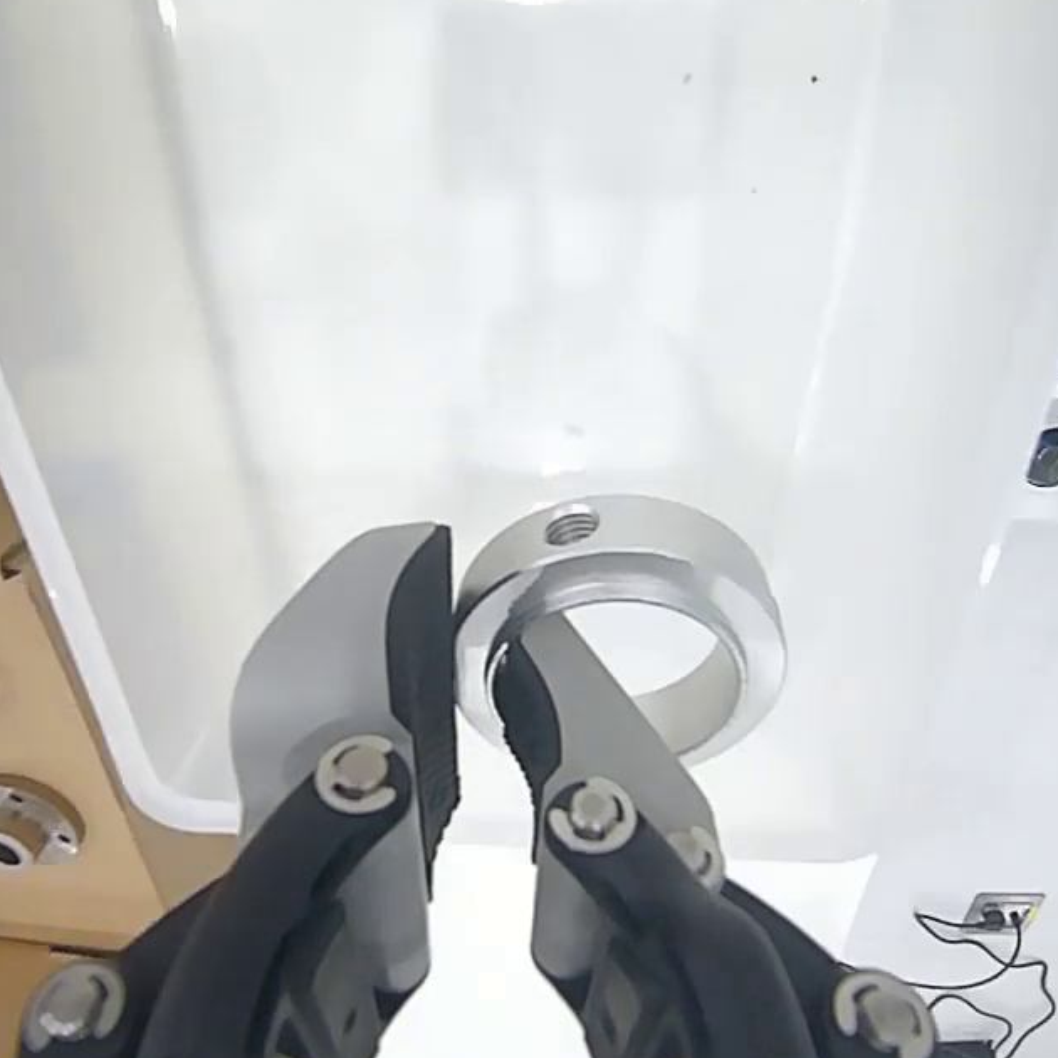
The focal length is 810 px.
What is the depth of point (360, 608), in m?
0.105
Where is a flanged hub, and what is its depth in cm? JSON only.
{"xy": [20, 827], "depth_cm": 36.5}
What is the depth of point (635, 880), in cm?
8.1
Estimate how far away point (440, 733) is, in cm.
11.6
